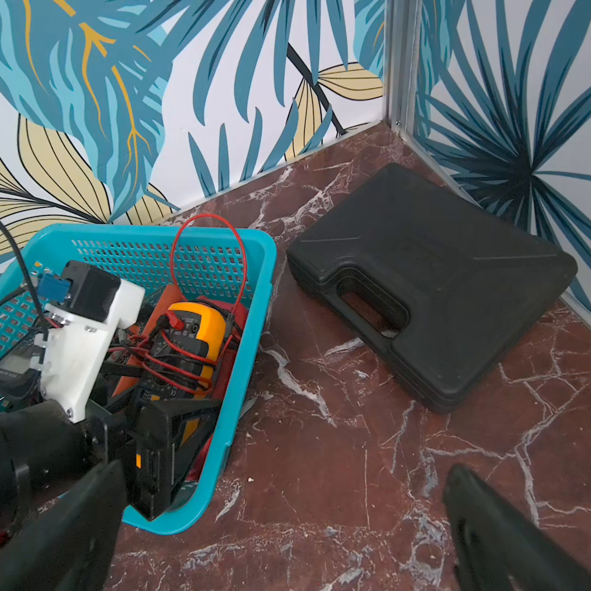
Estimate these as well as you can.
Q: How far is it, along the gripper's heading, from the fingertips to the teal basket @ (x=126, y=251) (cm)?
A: 34.5 centimeters.
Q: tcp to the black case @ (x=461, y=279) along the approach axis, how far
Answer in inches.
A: 9.2 inches.
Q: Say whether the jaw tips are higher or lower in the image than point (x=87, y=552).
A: Higher.
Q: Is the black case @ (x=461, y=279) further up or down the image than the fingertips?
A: Up.
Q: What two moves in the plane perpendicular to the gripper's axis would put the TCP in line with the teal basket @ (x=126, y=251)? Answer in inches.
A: Left by 7.9 inches and down by 2.5 inches.
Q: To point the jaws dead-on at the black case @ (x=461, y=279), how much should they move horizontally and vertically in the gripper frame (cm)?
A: Right by 17.8 centimeters and down by 4.8 centimeters.
